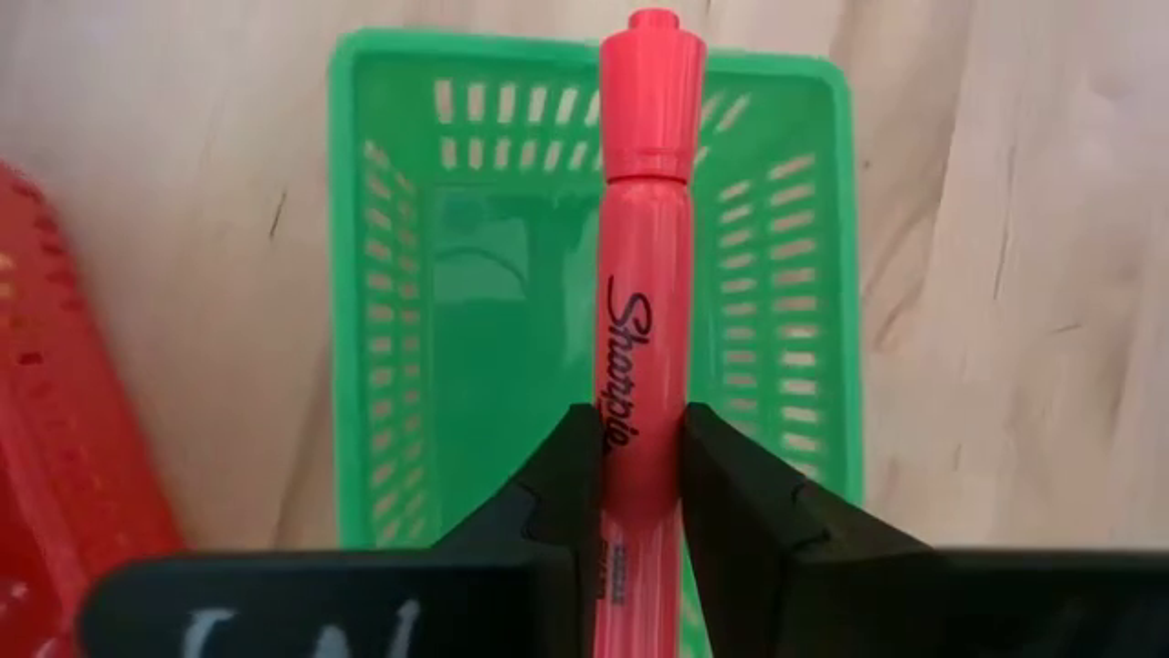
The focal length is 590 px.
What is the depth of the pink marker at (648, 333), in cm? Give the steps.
Real span ≈ 1.6 cm
Edge pixels: (596, 332), (687, 334)
Span in pixels = √((687 - 596)² + (334 - 332)²) = 91 px
Depth = focal length · real span / span in pixels = 590 · 1.6 / 91 = 10.4 cm
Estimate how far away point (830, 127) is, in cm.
13.6
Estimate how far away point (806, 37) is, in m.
0.198
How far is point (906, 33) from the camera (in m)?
0.205
